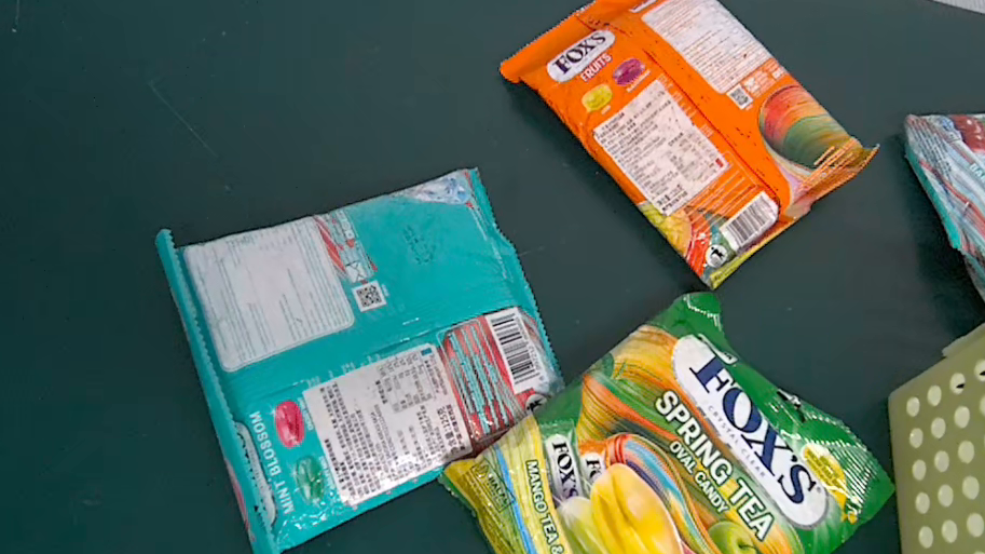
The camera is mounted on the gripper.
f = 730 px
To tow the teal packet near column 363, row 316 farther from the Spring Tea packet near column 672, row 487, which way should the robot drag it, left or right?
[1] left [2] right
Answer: [1]
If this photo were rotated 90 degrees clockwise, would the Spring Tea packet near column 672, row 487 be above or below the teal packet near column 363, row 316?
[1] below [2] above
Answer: [1]
